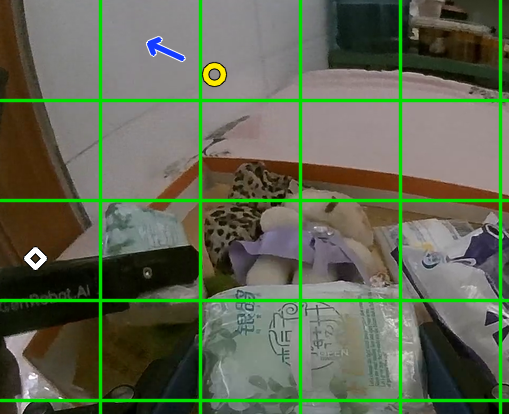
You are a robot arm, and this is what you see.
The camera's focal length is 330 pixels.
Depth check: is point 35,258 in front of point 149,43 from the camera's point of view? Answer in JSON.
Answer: {"result": true}
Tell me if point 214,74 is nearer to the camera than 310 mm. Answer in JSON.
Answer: {"result": false}
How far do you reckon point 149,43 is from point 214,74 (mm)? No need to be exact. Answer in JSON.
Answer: {"result_mm": 147}
